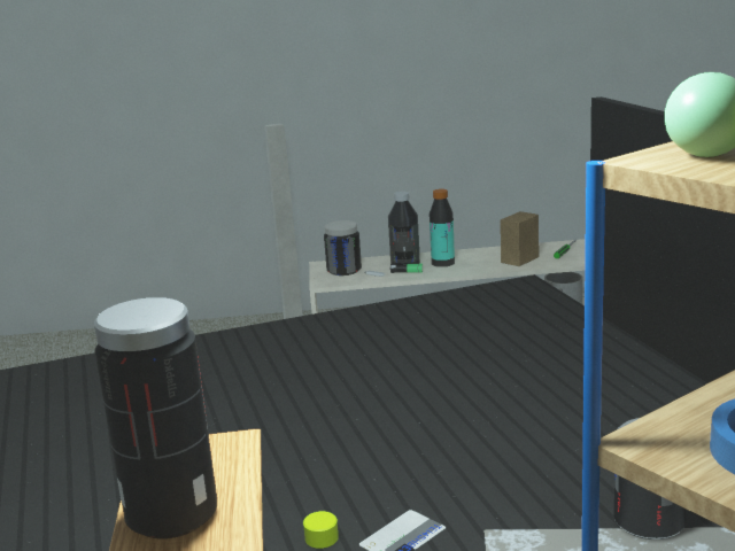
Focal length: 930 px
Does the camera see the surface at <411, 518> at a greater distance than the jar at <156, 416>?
Yes
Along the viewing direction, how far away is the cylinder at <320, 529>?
101.2cm
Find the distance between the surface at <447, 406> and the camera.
131.1cm
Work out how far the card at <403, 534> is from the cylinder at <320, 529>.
9.4cm
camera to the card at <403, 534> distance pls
103.4cm
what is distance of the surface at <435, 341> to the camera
152.7cm
